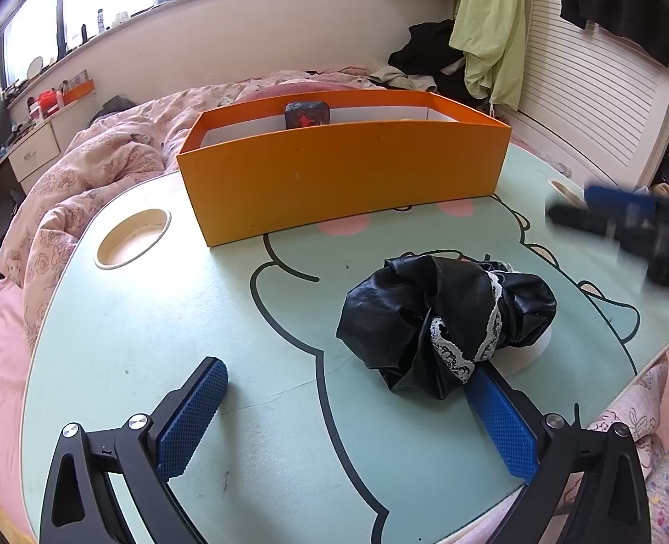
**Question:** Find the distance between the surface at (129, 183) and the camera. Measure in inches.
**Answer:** 14.7

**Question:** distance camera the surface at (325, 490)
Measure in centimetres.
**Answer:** 8.4

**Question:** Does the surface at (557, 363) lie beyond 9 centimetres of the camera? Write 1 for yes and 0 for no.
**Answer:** 1

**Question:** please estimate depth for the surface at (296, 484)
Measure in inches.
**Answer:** 3.3

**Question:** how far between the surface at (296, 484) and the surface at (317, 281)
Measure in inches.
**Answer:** 4.1

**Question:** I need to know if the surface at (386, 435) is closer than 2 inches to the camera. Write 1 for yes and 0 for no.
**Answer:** 0

